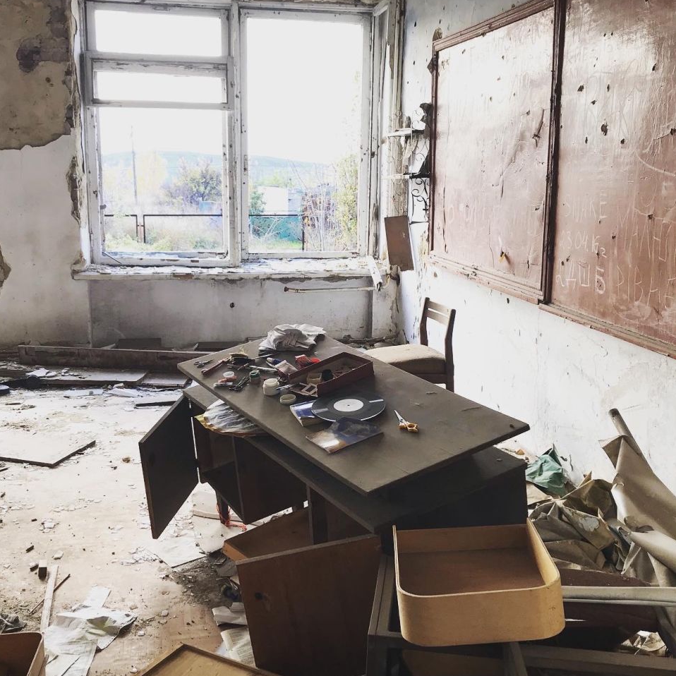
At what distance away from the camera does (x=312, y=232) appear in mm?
5751

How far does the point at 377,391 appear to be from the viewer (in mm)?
2502

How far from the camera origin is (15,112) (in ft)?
16.3

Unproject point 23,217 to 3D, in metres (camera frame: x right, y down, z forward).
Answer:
(-2.32, -0.89, 5.13)

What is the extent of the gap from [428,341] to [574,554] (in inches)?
87.4

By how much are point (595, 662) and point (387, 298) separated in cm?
429

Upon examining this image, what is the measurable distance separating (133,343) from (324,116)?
7.64ft

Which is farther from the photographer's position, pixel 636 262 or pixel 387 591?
pixel 636 262

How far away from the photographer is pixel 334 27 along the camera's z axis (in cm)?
546

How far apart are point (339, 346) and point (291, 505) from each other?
73 cm

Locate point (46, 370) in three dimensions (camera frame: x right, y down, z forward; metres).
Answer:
(-2.06, 0.23, 4.92)

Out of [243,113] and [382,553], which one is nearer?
[382,553]

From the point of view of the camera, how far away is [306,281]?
18.1 ft

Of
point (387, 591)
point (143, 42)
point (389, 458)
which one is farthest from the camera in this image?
point (143, 42)

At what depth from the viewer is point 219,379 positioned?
273cm

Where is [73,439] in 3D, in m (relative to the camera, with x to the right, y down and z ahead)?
(-1.44, 0.55, 3.79)

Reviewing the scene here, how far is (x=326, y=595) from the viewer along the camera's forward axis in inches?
74.2

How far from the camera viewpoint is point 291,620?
6.22ft

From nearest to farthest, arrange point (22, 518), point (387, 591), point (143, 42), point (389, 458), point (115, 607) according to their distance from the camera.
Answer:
point (387, 591) < point (389, 458) < point (115, 607) < point (22, 518) < point (143, 42)

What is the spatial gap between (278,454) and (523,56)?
2268mm

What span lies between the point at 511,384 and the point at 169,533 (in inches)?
74.4

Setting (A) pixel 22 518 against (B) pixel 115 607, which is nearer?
(B) pixel 115 607

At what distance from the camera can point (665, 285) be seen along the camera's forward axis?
2437mm
